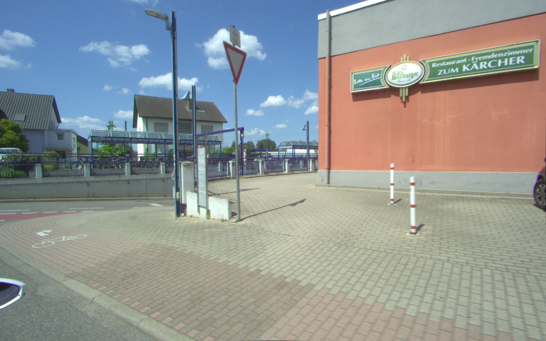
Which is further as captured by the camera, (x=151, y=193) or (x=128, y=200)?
(x=151, y=193)

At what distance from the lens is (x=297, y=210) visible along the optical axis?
6.47 m

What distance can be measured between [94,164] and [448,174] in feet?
69.8

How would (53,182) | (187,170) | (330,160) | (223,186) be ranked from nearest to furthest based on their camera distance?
(187,170) < (330,160) < (223,186) < (53,182)

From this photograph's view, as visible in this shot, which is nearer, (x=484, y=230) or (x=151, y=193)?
(x=484, y=230)

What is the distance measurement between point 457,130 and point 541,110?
162 centimetres

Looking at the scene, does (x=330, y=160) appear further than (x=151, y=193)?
No

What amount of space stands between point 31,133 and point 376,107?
39919 millimetres

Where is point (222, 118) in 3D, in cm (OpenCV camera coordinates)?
(-811, -886, 4464)

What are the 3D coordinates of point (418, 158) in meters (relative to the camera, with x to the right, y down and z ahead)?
(3.99, -0.45, 7.69)

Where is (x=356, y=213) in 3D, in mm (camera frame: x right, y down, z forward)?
(1761, 782, 5935)

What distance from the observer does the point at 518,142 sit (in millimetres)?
6567

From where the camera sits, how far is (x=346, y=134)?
8.72 metres

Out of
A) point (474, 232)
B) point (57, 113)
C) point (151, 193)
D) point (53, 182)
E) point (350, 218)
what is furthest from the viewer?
point (57, 113)

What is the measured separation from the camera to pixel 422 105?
7.58 metres

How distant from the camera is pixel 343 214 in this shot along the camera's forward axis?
6.00m

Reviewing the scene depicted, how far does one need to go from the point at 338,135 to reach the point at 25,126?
127 feet

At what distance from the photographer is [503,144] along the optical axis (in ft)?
22.1

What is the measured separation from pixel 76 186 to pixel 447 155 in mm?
21646

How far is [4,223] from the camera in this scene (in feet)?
29.4

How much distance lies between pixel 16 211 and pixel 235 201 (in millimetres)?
11089

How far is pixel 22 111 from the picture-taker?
110 ft

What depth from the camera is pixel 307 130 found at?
68.7 ft
